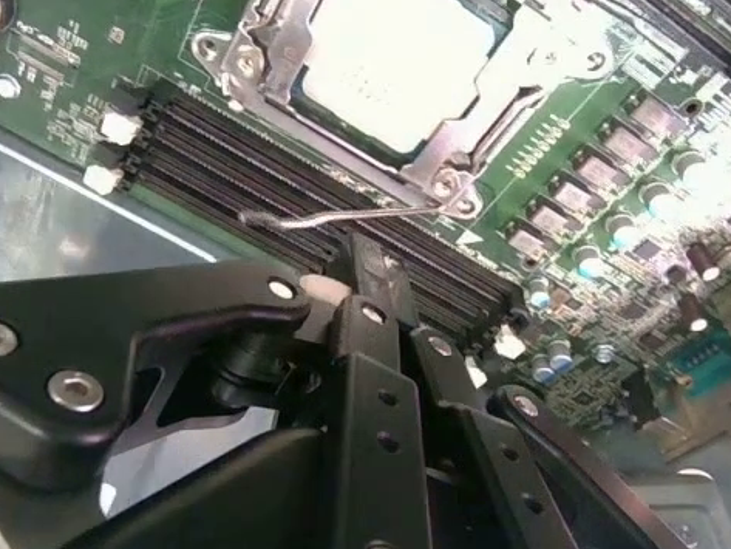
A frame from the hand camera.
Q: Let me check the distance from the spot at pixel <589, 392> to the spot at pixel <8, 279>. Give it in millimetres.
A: about 218 millimetres
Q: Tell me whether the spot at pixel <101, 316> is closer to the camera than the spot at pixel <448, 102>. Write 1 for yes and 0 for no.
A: 1
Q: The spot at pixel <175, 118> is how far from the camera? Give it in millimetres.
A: about 191 millimetres
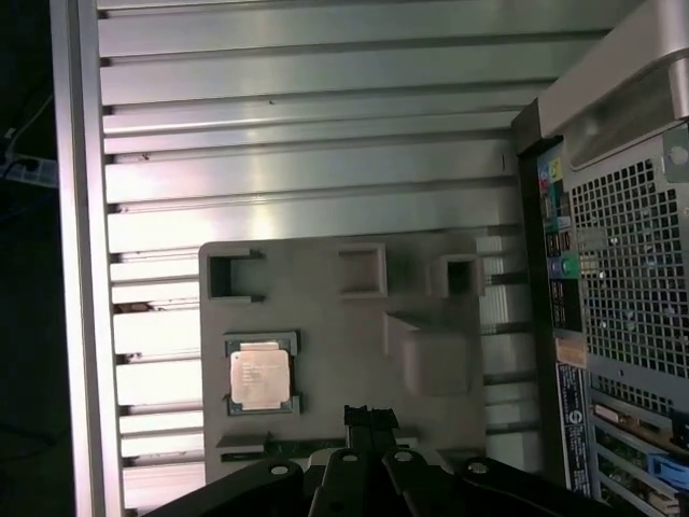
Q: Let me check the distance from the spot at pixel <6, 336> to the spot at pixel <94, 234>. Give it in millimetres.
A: about 1073 millimetres
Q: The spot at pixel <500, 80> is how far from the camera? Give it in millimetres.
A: about 348 millimetres
